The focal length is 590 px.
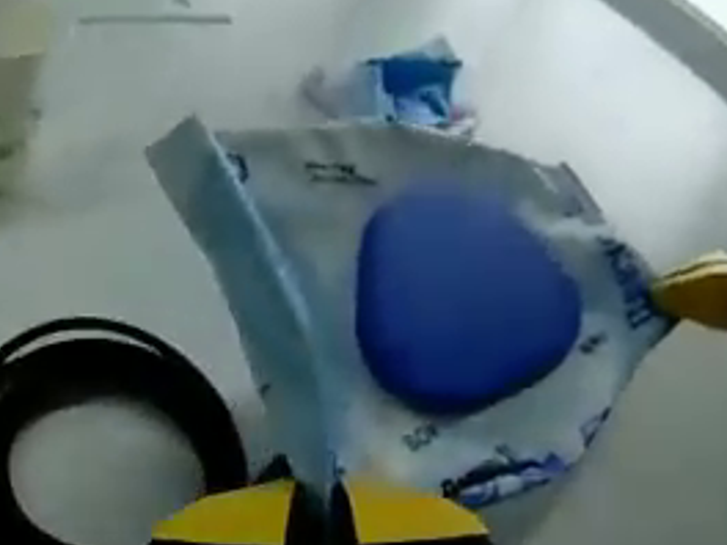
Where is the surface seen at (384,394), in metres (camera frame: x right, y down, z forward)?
(0.005, 0.030, 0.143)

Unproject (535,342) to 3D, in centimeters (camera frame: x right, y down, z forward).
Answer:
(5.3, 2.3, 17.5)

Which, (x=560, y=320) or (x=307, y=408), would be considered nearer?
(x=307, y=408)

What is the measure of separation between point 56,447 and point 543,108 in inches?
19.93

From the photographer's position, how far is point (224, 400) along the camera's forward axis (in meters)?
0.23

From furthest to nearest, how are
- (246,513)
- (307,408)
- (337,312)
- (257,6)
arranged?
1. (257,6)
2. (337,312)
3. (307,408)
4. (246,513)

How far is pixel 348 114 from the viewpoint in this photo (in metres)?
0.39

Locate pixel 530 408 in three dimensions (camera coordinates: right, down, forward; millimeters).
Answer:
(50, 42, 167)

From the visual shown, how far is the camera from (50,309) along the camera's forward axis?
0.740ft

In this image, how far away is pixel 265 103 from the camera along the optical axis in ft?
1.22

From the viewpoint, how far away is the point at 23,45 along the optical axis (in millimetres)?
232

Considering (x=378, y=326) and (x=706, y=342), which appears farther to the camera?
(x=706, y=342)

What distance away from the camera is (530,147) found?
0.47 meters

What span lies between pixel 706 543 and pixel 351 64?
414 mm

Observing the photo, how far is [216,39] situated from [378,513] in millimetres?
393

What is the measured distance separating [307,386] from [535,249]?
10.6cm

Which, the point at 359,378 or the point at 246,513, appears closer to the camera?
the point at 246,513

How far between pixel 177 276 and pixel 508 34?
549 millimetres

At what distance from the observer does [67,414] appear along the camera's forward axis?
0.661 ft

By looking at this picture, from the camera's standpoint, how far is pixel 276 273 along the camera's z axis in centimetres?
12.3

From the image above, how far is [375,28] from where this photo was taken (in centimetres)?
50.6

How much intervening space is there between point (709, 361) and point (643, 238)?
0.13m

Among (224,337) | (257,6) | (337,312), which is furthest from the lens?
(257,6)
